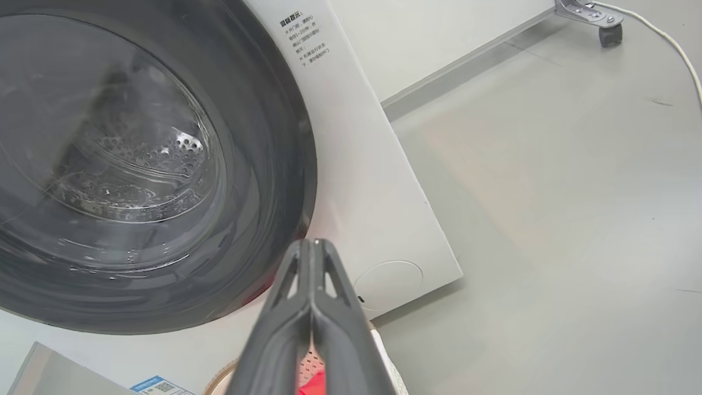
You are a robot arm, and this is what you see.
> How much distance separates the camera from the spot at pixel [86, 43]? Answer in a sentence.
The spot at pixel [86, 43] sits about 35.5 cm away.
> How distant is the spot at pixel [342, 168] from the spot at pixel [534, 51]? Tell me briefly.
Around 86.8 cm, point to point.
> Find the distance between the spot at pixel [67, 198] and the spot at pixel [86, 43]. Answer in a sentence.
That's roughly 20.8 cm.
